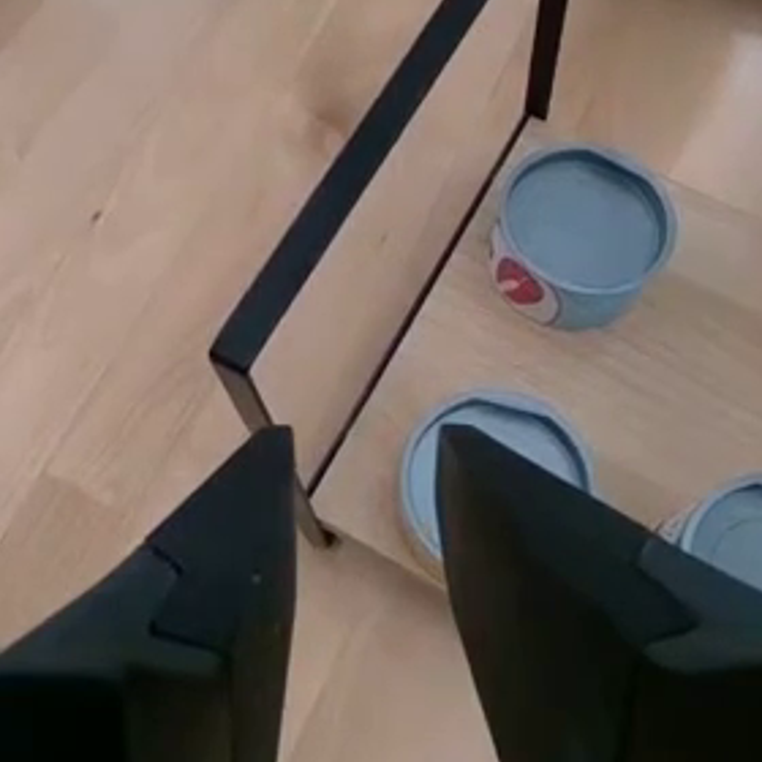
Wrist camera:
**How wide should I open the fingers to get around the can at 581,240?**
about 61 mm

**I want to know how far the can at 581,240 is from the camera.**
about 326 mm

